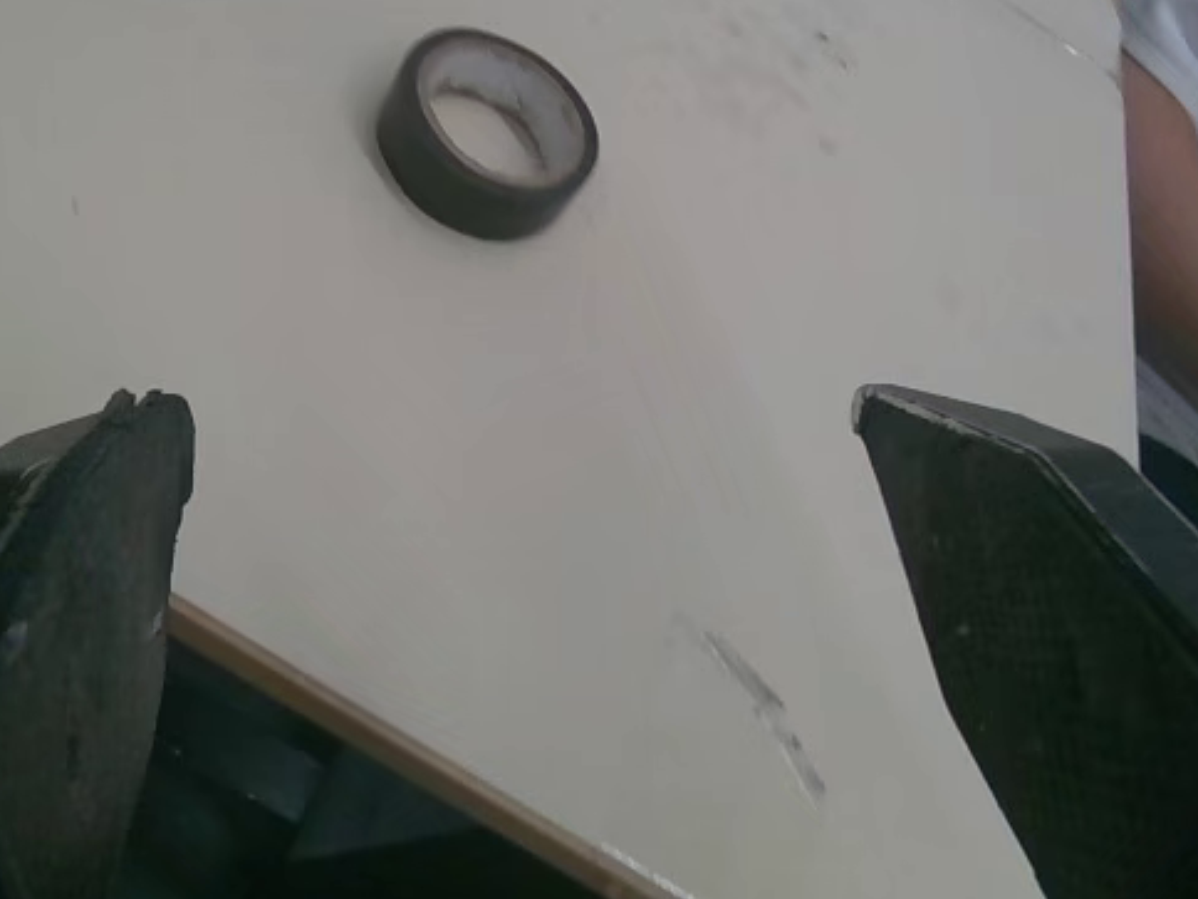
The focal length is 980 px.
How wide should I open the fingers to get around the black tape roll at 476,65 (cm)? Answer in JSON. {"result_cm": 4.8}
